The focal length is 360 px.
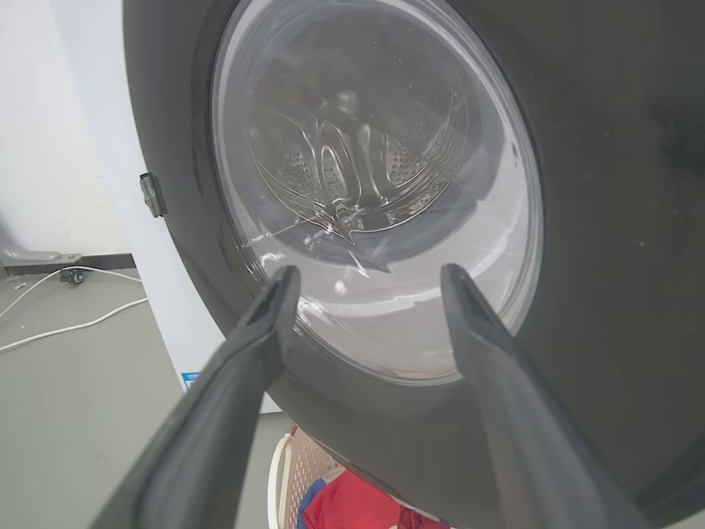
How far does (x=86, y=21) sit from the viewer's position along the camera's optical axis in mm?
338

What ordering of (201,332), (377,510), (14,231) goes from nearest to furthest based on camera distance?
(377,510)
(201,332)
(14,231)

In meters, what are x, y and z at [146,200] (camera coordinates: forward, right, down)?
(0.411, -0.229, -0.072)

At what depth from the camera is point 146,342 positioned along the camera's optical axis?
86.7 centimetres

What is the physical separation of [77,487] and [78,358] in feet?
1.097

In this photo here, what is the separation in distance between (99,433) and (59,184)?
2.260ft

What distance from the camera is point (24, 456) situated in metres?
0.633

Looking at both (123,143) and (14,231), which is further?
(14,231)

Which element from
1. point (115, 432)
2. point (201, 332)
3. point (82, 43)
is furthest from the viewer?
point (115, 432)

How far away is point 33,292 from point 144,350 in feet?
1.659

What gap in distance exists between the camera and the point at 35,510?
1.822 feet

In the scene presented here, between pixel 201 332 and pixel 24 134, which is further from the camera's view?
pixel 24 134

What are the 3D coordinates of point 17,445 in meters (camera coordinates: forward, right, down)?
(0.653, -0.596, 0.322)

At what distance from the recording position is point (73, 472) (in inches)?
23.88

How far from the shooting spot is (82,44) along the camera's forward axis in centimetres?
34.7

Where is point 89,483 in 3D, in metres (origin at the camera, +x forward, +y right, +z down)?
(0.590, -0.421, 0.350)

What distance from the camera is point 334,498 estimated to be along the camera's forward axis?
0.478m

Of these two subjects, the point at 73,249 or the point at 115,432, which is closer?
the point at 115,432

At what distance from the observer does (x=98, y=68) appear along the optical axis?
35.9cm

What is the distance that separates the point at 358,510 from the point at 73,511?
45.2 cm

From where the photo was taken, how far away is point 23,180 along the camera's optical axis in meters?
0.966

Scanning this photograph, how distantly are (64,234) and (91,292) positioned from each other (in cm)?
18.9

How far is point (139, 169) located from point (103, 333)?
674 millimetres
